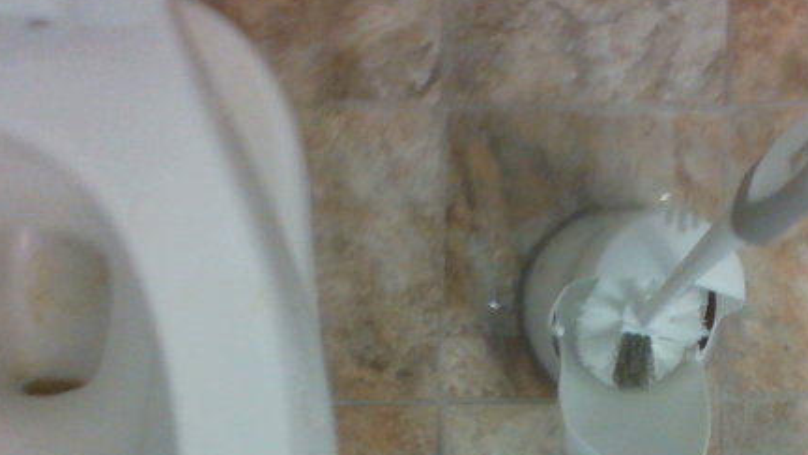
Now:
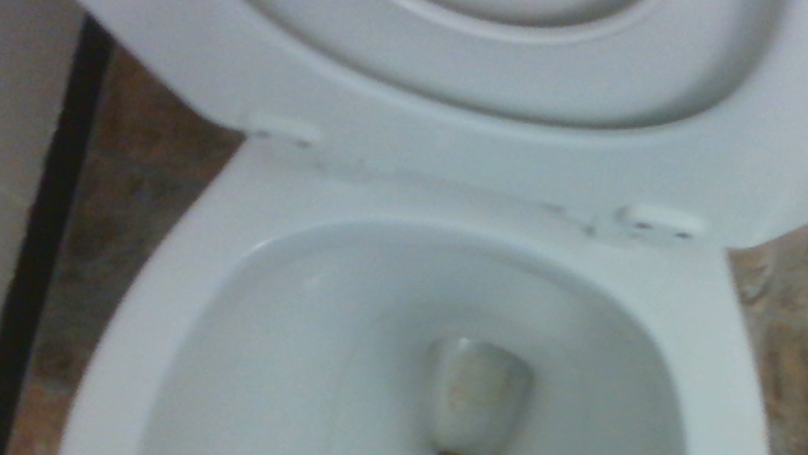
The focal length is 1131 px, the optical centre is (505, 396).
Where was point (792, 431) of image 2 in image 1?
[493, 243]
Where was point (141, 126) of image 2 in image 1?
out of view
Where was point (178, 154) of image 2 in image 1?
out of view
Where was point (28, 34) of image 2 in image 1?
out of view
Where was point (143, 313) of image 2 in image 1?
out of view
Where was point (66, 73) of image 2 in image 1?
out of view
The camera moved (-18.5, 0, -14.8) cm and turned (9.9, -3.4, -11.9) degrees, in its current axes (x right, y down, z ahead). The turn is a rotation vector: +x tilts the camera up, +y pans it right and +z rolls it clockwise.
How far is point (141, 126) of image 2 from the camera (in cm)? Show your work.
Match in image 1: out of view, so can't triangulate
Depth by eye ≈ 95.1 cm
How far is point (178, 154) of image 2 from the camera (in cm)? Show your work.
Match in image 1: out of view, so can't triangulate
Depth by eye ≈ 95.0 cm
